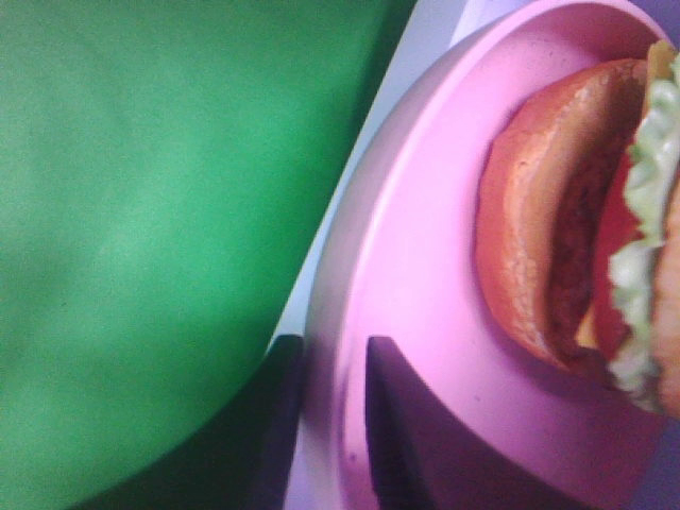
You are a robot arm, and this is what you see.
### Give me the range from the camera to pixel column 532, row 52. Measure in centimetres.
About 15.9 centimetres from the camera.

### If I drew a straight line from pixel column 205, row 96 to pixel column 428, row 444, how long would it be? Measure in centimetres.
Close to 13.1 centimetres.

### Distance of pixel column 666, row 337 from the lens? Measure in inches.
5.4 inches or so.

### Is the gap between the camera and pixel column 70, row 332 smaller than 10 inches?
Yep.

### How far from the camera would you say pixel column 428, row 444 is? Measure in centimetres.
Looks like 7.5 centimetres.

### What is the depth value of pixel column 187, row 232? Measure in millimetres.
Looks like 172 millimetres.

